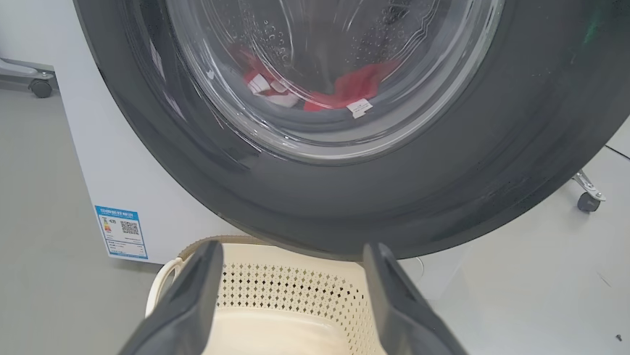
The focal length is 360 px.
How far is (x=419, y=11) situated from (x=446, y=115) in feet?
0.382

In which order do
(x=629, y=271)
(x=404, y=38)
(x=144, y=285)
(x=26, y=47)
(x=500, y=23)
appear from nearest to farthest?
(x=500, y=23)
(x=404, y=38)
(x=144, y=285)
(x=629, y=271)
(x=26, y=47)

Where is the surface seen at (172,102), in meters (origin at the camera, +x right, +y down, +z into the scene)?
(-0.161, -0.084, 0.405)

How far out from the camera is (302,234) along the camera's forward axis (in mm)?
385

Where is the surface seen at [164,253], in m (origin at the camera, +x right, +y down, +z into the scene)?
(-0.246, 0.123, 0.562)

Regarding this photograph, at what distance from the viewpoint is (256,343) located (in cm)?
51.3

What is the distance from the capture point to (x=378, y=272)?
0.291 feet

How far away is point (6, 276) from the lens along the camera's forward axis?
1.738 ft

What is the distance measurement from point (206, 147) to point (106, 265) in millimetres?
341

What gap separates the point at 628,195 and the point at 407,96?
47.86 inches

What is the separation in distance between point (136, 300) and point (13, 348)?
0.169m

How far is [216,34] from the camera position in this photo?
0.427 meters

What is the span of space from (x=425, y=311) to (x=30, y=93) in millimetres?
1365

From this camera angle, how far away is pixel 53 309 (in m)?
0.499

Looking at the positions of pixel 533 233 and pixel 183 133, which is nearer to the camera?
pixel 183 133

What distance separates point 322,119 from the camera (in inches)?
17.84

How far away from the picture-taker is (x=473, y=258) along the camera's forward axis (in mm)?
778

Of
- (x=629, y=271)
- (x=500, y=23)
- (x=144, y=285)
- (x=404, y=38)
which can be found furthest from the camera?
(x=629, y=271)

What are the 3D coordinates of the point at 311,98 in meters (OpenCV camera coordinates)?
(-0.005, -0.099, 0.468)

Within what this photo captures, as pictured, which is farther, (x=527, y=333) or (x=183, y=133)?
(x=527, y=333)

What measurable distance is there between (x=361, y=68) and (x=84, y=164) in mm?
390

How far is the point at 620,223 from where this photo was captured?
3.370 ft

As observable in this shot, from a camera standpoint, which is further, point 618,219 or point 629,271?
point 618,219
